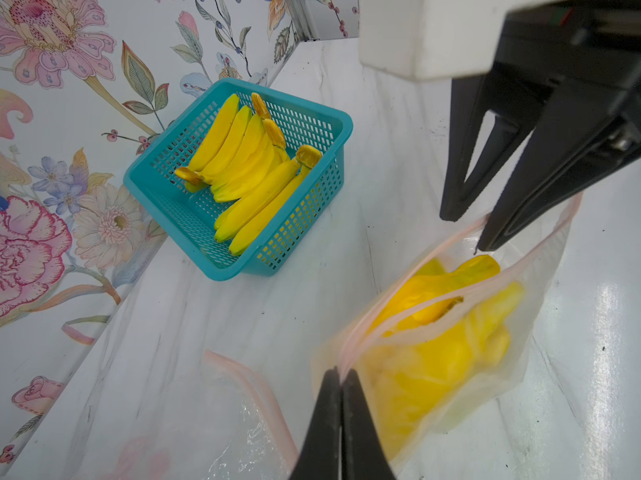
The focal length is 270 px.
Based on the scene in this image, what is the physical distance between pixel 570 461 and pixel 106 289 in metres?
0.67

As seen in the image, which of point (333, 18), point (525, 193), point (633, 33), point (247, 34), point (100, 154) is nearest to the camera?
point (633, 33)

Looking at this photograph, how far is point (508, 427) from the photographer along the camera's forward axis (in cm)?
24.3

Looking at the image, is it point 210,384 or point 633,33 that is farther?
point 210,384

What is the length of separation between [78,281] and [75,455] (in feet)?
0.77

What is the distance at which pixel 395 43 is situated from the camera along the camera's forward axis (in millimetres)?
61

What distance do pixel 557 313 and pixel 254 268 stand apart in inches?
13.63

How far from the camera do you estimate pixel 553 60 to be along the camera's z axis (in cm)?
9.2

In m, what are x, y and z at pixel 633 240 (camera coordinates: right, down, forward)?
(0.338, 0.001, 0.264)

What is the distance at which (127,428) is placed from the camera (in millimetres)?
390

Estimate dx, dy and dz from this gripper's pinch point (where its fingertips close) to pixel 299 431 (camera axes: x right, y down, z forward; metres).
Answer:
(-0.030, 0.151, 0.212)

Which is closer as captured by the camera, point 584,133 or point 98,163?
point 584,133

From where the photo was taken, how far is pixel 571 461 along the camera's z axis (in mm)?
218

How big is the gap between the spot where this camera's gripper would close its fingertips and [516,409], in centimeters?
25.5

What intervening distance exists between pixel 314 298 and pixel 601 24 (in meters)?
0.34

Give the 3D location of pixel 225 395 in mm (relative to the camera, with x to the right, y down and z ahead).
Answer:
(-118, 185, 357)

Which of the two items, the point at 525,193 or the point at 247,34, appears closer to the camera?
the point at 525,193

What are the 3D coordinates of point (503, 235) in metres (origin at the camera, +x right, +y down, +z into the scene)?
(0.090, -0.002, 0.126)

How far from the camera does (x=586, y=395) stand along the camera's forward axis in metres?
0.23

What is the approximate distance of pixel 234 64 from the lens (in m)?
0.62

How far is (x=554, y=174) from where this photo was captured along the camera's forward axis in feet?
0.32

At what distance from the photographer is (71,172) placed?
0.44 m

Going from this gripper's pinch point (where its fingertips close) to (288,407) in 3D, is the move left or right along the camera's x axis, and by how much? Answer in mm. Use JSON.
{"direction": "left", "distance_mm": 44}

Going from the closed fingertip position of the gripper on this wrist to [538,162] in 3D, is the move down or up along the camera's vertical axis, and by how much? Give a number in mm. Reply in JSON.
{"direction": "up", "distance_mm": 78}

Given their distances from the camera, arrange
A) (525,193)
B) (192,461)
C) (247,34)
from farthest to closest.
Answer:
(247,34) → (192,461) → (525,193)

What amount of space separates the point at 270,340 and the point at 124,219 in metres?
0.35
